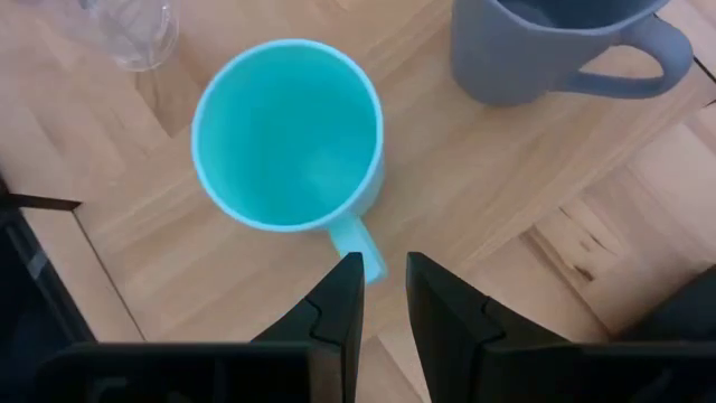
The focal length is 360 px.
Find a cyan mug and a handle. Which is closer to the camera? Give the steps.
Cyan mug: at (286, 124), depth ≈ 21.6 cm
Handle: at (652, 35), depth ≈ 14.7 cm
Depths: 14.7 < 21.6
Closer: handle
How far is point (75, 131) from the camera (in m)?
0.320
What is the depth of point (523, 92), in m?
0.204
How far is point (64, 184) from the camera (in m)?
0.316
